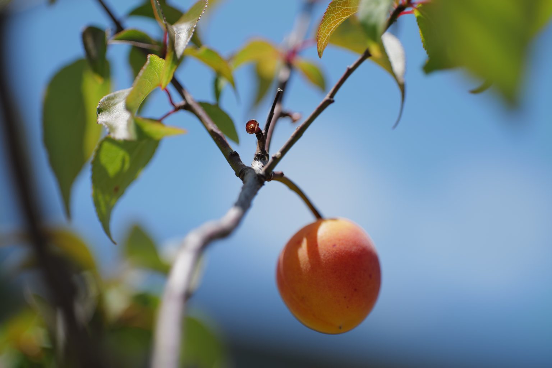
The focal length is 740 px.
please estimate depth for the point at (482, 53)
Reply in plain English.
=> The z-distance from the camera to the point at (482, 53) is 122 millimetres.
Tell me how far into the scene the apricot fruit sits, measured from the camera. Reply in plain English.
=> In this image, the depth of the apricot fruit is roughly 208 millimetres.
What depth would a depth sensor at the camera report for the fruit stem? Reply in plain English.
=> Relative to the camera, the fruit stem sits at a depth of 222 millimetres.
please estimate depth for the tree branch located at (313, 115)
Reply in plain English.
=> From the lens, the tree branch located at (313, 115) is about 187 millimetres away.
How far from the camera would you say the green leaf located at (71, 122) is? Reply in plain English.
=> From the lens, the green leaf located at (71, 122) is about 234 millimetres away.
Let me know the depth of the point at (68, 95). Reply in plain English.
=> The distance from the camera to the point at (68, 95) is 235 millimetres.
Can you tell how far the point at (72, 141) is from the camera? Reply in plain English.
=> Looking through the camera, the point at (72, 141) is about 232 millimetres away.
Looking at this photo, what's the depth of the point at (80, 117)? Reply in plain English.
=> The distance between the lens and the point at (80, 117) is 236 millimetres.
